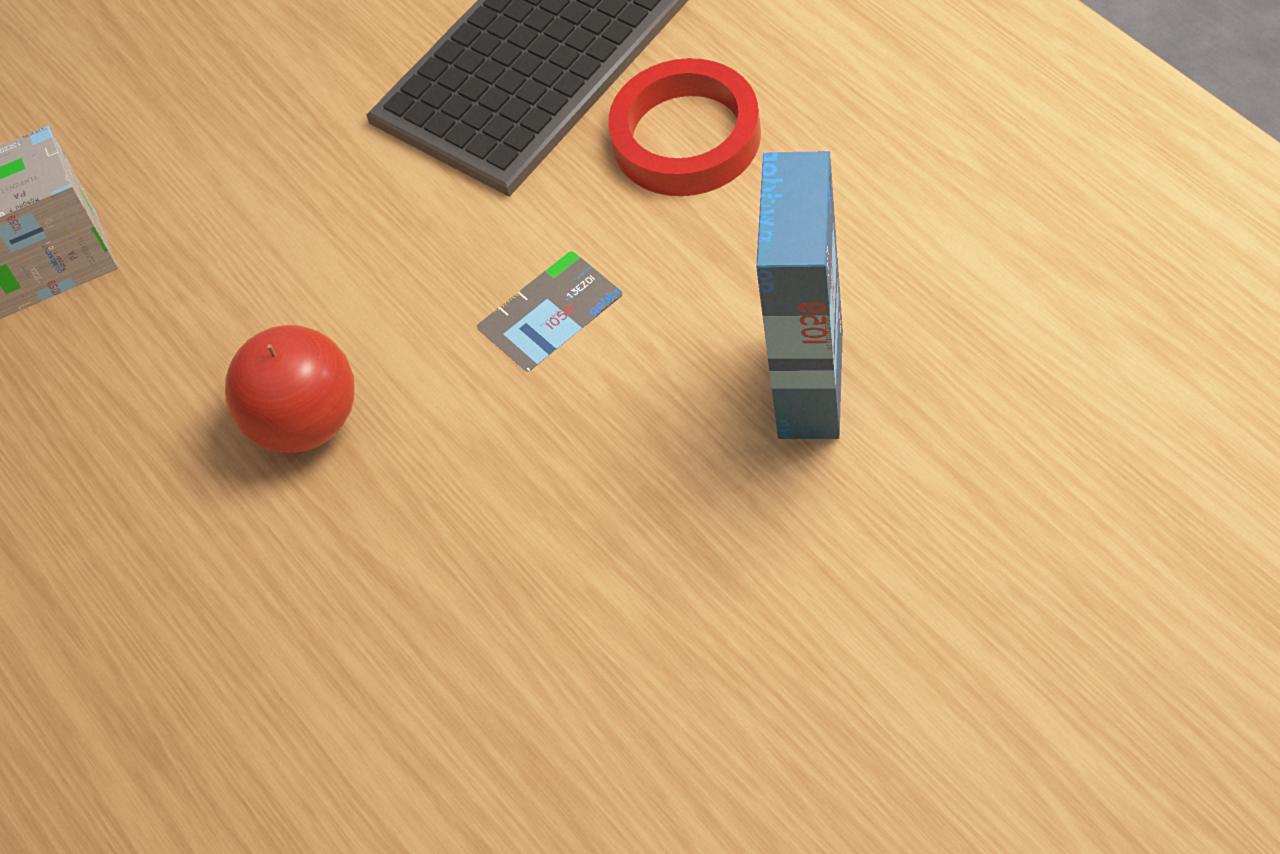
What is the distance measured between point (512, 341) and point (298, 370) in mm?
152

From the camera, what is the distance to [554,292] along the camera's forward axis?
1.357 meters

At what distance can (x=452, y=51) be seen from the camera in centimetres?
146.4

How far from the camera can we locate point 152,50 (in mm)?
1526

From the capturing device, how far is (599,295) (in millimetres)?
1351

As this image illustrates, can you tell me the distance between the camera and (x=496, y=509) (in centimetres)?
127.3

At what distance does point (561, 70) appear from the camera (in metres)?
1.441

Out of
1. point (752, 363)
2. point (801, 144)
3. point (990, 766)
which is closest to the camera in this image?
point (990, 766)

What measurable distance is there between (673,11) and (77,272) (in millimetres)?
459

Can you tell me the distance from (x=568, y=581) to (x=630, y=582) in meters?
0.038

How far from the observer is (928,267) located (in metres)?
1.331

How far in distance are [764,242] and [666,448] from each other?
0.196 metres

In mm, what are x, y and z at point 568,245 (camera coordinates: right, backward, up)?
(-48, -1378, 123)

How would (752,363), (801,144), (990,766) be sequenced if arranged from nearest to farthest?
(990,766), (752,363), (801,144)

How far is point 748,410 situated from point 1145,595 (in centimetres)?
27.0

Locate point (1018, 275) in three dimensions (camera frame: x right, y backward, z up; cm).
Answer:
(24.5, -131.9, 9.8)

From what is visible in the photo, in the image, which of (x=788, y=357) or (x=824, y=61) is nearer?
(x=788, y=357)

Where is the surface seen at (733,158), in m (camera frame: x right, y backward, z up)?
(0.063, -1.374, 0.181)

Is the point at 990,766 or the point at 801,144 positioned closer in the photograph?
the point at 990,766

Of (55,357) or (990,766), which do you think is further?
(55,357)

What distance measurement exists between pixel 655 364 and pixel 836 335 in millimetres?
139

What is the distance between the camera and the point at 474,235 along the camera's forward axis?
139.2 centimetres

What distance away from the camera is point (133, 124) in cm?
148.8
